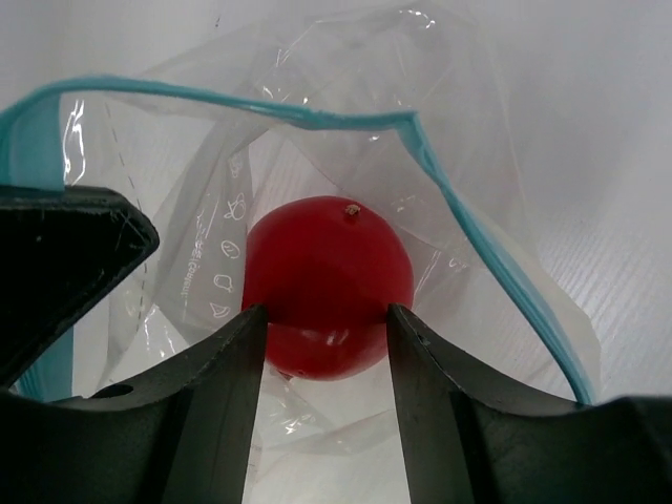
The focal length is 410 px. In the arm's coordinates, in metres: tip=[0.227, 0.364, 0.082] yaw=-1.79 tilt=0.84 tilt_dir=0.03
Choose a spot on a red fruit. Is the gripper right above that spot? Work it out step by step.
Red fruit: pixel (328, 284)
Where the gripper would land: (325, 311)
Gap right in the image ~ 0.003 m
Gap up in the image ~ 0.011 m
Image right, in the arm's axes = (cos(yaw), sin(yaw)) = (cos(-1.79), sin(-1.79)) = (-0.217, -0.976)
Image up, in the arm's axes = (-sin(yaw), cos(yaw)) = (0.976, -0.217)
Move = gap right * image right + gap up * image up = 0.003 * (-0.217, -0.976) + 0.011 * (0.976, -0.217) = (0.010, -0.005) m
Target = tip + move = (0.227, 0.364) + (0.010, -0.005) = (0.237, 0.359) m
Distance to move = sqrt(0.010**2 + (-0.005)**2) = 0.011 m
Lined up (within 0.02 m)? 0.011 < 0.02, so yes
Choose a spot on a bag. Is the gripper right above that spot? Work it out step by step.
Bag: pixel (347, 63)
Where the gripper would land: (325, 311)
Gap right in the image ~ -0.007 m (measured parallel to the ground, though from here the point appears right of the landing spot)
Gap up in the image ~ 0.111 m
Image right, in the arm's axes = (cos(yaw), sin(yaw)) = (cos(-1.79), sin(-1.79)) = (-0.217, -0.976)
Image up, in the arm's axes = (-sin(yaw), cos(yaw)) = (0.976, -0.217)
Move = gap right * image right + gap up * image up = -0.007 * (-0.217, -0.976) + 0.111 * (0.976, -0.217) = (0.110, -0.017) m
Target = tip + move = (0.227, 0.364) + (0.110, -0.017) = (0.337, 0.347) m
Distance to move = sqrt(0.110**2 + (-0.017)**2) = 0.111 m
Lined up (within 0.02 m)? 0.111 >= 0.02, so no
